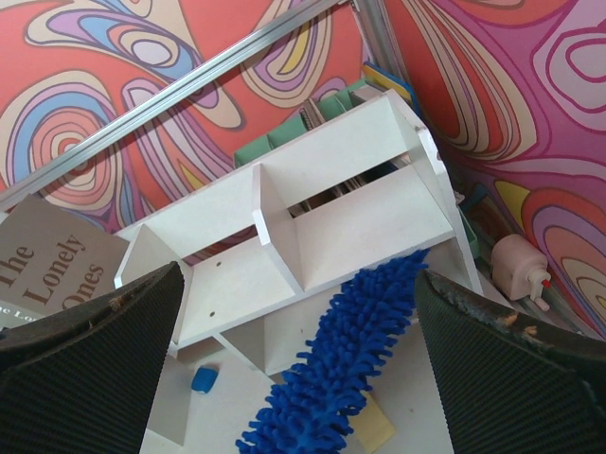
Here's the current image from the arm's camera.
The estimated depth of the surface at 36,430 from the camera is 7.0 centimetres.
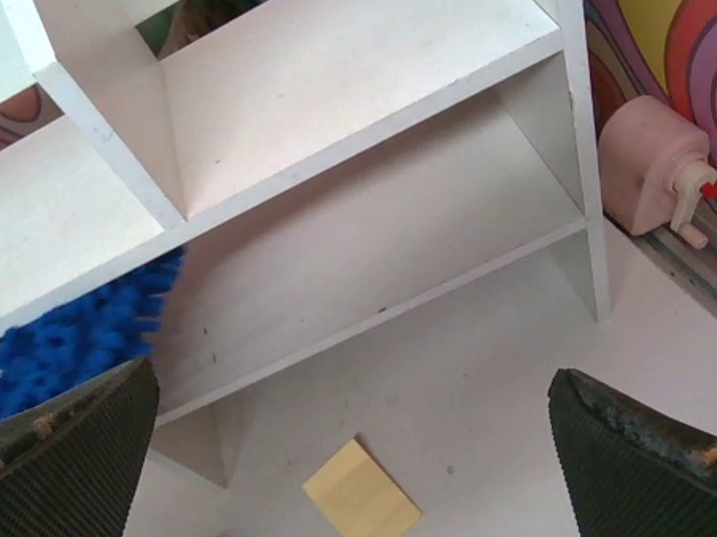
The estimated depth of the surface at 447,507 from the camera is 41.5 centimetres.
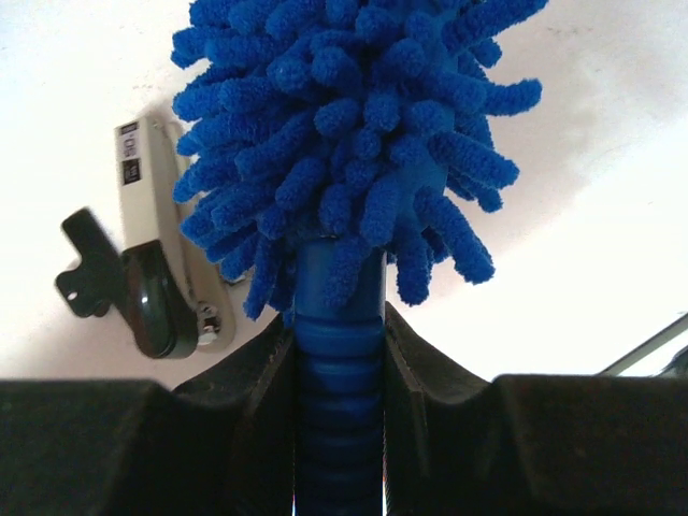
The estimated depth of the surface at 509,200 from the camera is 23.9 centimetres.
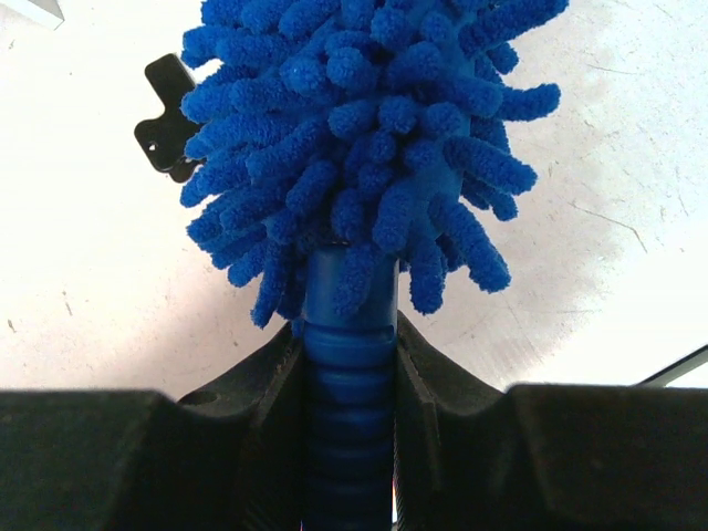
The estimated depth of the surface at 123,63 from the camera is 27.2 centimetres.
